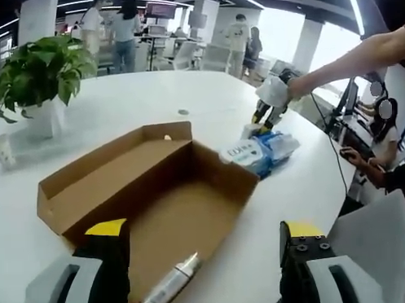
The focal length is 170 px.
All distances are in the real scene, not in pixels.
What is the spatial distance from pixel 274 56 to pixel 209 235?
5767 millimetres

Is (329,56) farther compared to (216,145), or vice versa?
(329,56)

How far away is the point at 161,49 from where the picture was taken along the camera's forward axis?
12.058 ft

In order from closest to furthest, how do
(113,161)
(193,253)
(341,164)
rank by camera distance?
(193,253)
(113,161)
(341,164)

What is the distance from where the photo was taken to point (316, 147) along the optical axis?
0.63 m

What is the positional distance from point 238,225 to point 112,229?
0.889 ft

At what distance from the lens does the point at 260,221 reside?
0.32 m

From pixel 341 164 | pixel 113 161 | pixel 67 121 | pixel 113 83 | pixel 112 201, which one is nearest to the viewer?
pixel 112 201

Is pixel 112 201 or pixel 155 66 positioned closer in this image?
pixel 112 201

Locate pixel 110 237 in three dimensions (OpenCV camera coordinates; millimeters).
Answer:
(-52, 49, 79)

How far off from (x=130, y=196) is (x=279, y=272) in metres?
0.30

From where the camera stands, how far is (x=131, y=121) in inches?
20.20

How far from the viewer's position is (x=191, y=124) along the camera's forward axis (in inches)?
21.96

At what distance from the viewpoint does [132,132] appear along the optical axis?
15.51 inches

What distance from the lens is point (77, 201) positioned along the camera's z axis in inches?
8.29

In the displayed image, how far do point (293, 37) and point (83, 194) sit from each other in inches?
232.76

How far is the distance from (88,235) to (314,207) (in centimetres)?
47.6

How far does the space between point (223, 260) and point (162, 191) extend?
0.17 m

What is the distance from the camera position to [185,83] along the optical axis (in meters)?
0.90

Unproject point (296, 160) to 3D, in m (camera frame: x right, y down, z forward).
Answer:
(0.315, 0.029, 0.522)

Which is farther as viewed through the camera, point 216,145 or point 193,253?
point 216,145

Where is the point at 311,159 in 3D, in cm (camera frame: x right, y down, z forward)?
(40.3, 2.9, 54.6)

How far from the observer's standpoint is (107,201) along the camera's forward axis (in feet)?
0.67
